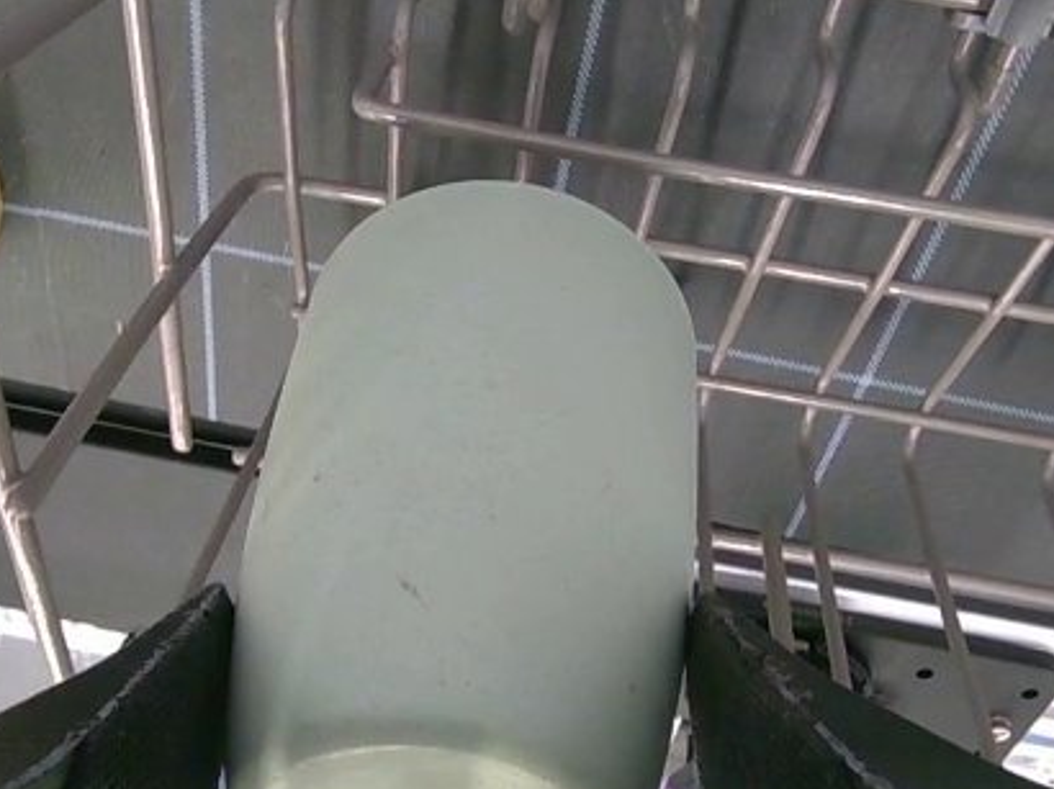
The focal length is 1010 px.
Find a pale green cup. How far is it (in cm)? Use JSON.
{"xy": [466, 512], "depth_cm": 12.4}
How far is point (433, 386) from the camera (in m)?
0.13
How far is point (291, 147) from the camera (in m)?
0.23
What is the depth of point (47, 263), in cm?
32.6
